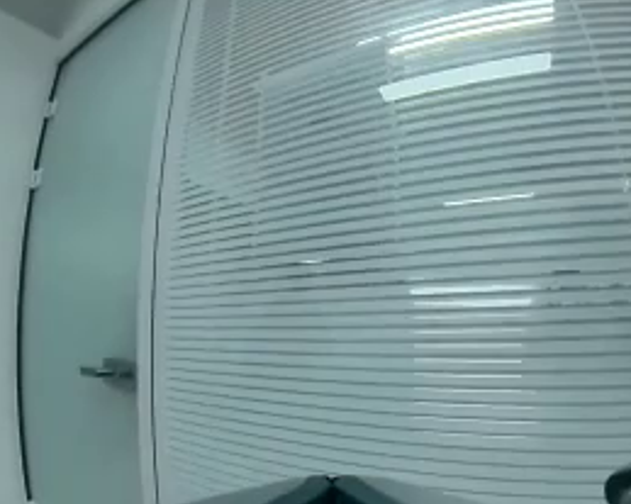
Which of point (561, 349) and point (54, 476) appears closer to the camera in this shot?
point (561, 349)

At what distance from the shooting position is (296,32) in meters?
0.78

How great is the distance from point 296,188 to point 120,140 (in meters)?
0.67

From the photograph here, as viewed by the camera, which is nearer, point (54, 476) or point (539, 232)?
point (539, 232)

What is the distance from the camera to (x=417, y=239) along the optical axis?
57.6 centimetres

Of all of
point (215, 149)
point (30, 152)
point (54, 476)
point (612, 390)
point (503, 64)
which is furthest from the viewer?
point (30, 152)

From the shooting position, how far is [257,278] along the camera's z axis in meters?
0.70

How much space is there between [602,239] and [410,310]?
305 millimetres

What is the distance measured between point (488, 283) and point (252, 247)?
1.425ft

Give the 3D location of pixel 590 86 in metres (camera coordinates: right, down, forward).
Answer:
(0.433, -0.272, 0.484)

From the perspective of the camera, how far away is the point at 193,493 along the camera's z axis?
26.23 inches

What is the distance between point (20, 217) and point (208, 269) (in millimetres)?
1169

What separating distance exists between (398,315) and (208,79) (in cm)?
74.0

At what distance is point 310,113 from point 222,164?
22.3 cm

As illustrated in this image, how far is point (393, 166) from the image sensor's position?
2.030 feet

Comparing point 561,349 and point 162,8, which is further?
point 162,8

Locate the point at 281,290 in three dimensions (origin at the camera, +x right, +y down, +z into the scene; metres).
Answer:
(-0.063, 0.071, 0.668)

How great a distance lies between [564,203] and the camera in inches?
18.99

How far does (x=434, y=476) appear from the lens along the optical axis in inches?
19.08

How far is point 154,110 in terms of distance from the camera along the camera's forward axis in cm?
95.4

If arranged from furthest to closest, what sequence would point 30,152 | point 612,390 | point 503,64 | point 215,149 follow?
point 30,152, point 215,149, point 503,64, point 612,390

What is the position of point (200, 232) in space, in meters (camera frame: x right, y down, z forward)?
(-0.249, -0.044, 0.782)

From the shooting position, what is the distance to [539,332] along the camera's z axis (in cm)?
46.8
